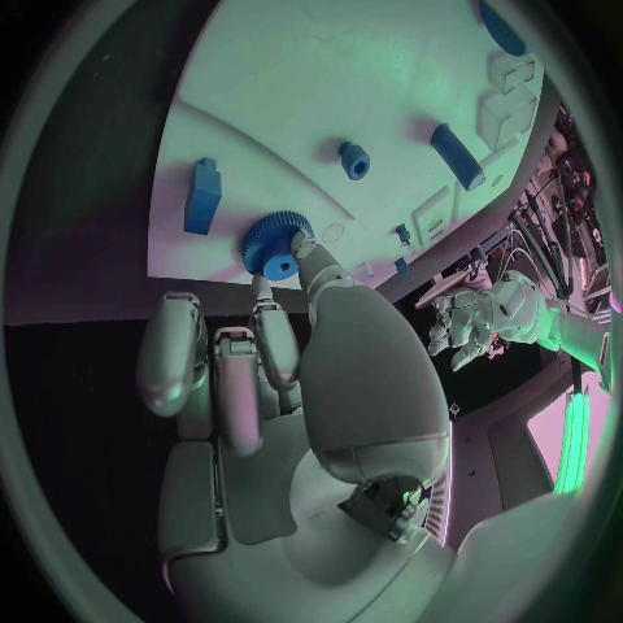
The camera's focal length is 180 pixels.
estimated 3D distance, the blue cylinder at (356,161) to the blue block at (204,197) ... 7.0 cm.
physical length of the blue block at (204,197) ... 3.0 cm.
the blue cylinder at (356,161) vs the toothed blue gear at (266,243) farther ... The toothed blue gear.
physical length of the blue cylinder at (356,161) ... 1.8 cm.
